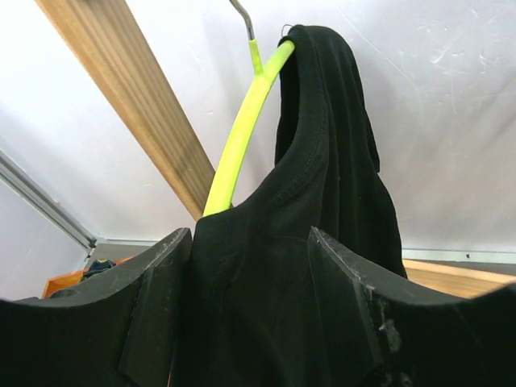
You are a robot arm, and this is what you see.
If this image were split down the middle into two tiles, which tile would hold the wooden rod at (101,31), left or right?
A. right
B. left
B
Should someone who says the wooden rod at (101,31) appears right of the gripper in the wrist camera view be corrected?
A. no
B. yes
B
